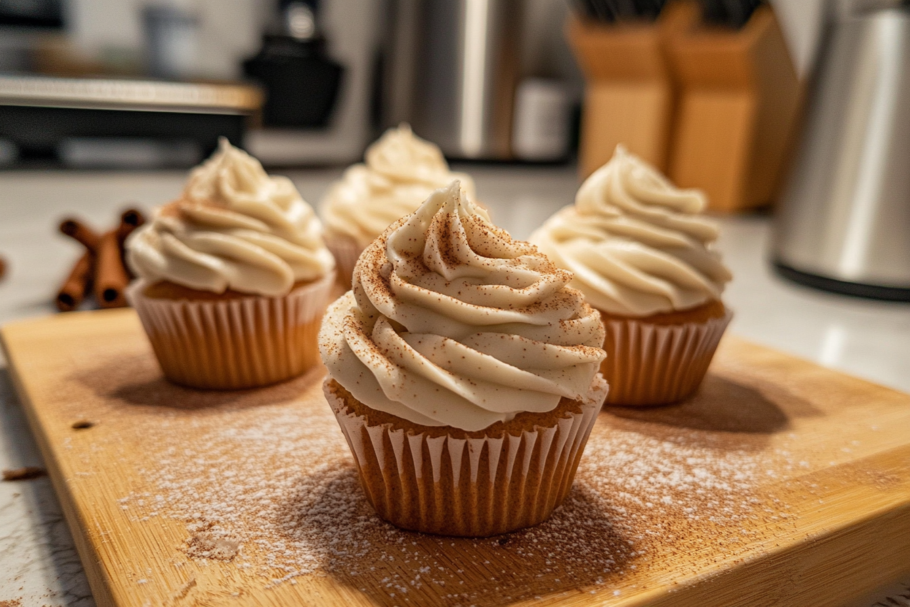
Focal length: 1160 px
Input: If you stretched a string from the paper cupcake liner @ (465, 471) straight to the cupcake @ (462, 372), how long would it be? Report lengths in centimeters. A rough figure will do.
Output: About 3 cm, straight-line.
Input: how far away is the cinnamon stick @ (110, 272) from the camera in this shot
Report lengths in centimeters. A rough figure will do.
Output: Roughly 50 cm.
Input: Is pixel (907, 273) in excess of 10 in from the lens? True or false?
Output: True
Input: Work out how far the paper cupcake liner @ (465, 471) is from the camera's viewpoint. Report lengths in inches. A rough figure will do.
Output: It's about 12 in away.
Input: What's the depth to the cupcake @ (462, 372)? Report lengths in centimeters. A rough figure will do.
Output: Its depth is about 31 cm.
